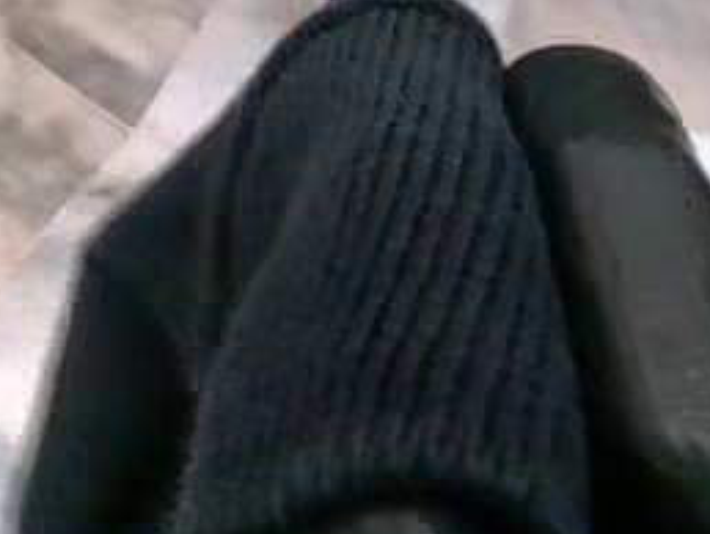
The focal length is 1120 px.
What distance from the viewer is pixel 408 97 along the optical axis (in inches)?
2.92

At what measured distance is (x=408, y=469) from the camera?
0.078 meters

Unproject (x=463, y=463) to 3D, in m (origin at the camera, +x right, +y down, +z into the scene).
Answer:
(0.007, 0.013, 0.078)

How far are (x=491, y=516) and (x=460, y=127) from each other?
0.027 m

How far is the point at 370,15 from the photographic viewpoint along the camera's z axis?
0.271ft

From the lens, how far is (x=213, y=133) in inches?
3.55

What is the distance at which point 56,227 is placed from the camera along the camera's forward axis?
1017mm

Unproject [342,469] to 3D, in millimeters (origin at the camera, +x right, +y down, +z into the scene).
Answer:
(-1, 14, 78)

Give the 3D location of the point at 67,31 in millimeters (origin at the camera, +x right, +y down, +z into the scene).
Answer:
(-307, -252, 1180)

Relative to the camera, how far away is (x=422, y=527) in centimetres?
7.8

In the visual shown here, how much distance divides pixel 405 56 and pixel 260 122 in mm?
12

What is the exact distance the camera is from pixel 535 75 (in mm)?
84

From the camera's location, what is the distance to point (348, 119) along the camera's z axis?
2.92 inches

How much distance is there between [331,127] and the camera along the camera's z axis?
7.5 cm
